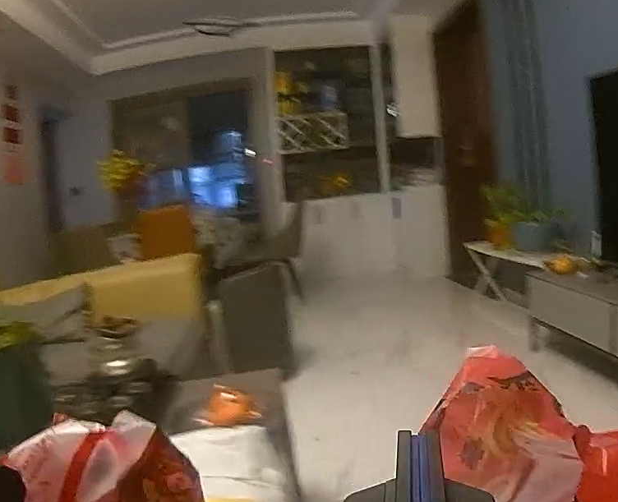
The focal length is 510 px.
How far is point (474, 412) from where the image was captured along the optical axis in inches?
5.03

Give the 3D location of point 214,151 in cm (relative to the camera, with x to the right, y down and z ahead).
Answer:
(-98.9, -102.0, 510.1)

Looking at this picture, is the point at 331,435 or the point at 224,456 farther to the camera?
the point at 331,435

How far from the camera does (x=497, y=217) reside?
271.4 centimetres

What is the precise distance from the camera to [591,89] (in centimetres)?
186.0

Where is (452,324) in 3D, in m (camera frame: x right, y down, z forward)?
(0.837, 0.429, 2.876)

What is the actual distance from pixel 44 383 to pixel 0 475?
0.676 metres

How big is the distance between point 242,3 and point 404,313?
3067 mm

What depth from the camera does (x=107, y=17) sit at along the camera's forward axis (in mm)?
3884

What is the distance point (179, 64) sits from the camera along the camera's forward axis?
16.268 ft

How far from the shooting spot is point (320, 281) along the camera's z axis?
4989 millimetres

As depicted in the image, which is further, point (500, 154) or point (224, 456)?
point (500, 154)

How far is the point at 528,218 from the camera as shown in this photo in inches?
98.80

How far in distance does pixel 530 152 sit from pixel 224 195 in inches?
124.32

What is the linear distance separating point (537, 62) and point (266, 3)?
2.649 metres

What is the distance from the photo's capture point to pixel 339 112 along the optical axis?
5.031 meters

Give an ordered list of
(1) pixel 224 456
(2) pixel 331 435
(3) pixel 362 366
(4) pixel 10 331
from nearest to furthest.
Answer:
1. (1) pixel 224 456
2. (4) pixel 10 331
3. (2) pixel 331 435
4. (3) pixel 362 366

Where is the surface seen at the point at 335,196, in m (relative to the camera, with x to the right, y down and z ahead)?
(0.257, -0.541, 5.079)

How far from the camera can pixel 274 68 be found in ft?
16.379

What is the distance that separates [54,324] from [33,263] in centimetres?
236.0

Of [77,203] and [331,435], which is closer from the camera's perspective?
[331,435]

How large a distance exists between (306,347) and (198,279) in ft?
2.782

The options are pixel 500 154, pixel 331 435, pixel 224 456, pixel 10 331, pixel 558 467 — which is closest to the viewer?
pixel 558 467
